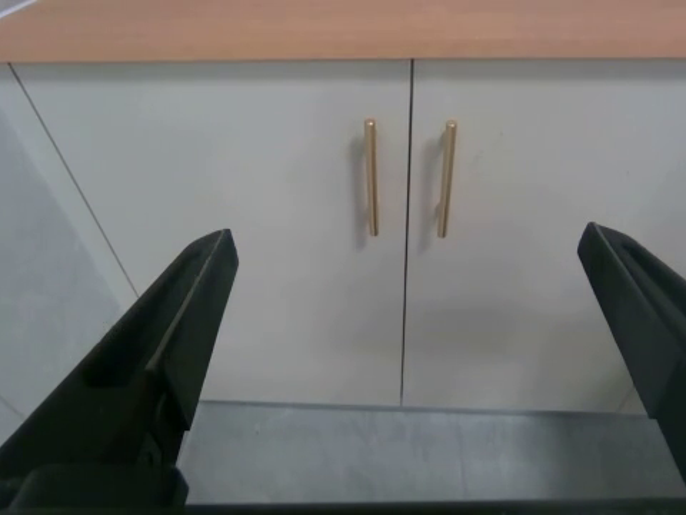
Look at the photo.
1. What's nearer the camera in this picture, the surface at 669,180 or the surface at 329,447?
The surface at 669,180.
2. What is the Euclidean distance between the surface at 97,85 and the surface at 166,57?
~9.0 cm.
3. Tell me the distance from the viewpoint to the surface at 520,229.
~54.2 cm.
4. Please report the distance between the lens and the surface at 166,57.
~43.8 cm.
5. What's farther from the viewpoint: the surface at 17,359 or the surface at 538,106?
The surface at 17,359.
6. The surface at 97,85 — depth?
~47.6 cm.
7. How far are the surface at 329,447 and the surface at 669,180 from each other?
~74.2 cm.
